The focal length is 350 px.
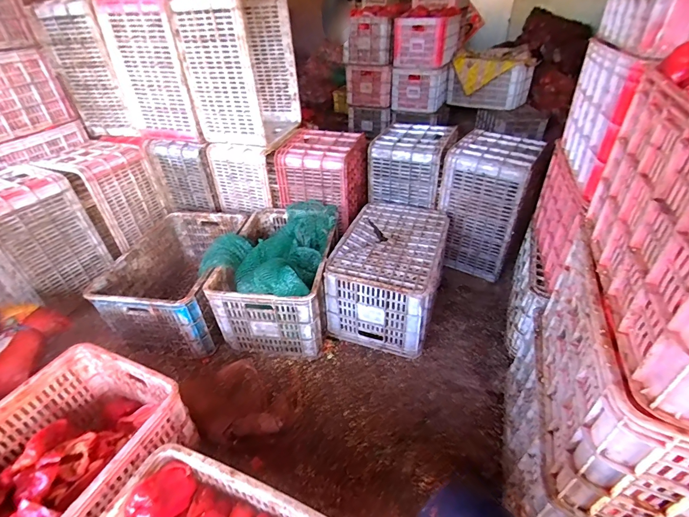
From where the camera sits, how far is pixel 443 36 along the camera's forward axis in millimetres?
2253

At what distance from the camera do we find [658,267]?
1.390ft

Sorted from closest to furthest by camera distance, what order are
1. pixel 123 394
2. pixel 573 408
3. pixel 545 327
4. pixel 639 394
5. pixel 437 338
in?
pixel 639 394 → pixel 573 408 → pixel 545 327 → pixel 123 394 → pixel 437 338

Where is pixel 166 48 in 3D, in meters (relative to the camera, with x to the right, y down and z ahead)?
(-0.646, -0.763, 1.264)

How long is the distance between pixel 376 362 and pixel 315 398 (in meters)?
0.235

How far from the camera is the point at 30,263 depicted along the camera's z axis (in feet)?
3.918

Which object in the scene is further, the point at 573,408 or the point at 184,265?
the point at 184,265

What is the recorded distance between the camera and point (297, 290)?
97.0 centimetres

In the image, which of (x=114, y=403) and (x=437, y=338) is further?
(x=437, y=338)

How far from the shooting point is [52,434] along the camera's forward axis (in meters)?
0.765

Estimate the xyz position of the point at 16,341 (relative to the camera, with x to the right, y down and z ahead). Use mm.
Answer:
(-910, 228, 963)

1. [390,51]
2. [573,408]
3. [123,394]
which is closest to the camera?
[573,408]

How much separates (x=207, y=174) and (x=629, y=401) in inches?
59.60

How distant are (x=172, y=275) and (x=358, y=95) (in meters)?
1.955

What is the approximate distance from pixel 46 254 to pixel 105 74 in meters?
0.746

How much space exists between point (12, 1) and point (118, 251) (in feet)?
3.288

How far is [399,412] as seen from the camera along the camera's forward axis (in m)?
1.021

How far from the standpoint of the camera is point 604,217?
25.14 inches

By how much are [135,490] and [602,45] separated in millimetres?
1380

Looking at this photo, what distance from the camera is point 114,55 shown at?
1.329 metres

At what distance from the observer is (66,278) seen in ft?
4.265

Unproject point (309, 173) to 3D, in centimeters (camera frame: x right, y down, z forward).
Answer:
(-13.5, -32.9, 135.0)
